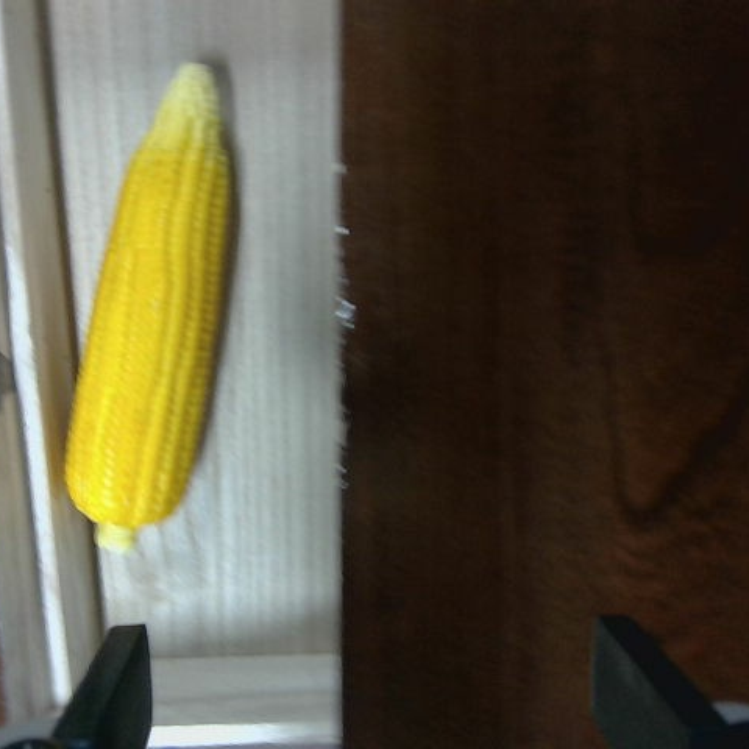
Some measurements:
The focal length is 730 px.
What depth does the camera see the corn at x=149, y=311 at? From the lens, the corn at x=149, y=311 is about 26.1cm away.
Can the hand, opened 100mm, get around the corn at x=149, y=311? yes
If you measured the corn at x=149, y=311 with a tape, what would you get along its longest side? Physically, the corn at x=149, y=311 is about 19.0cm in length.
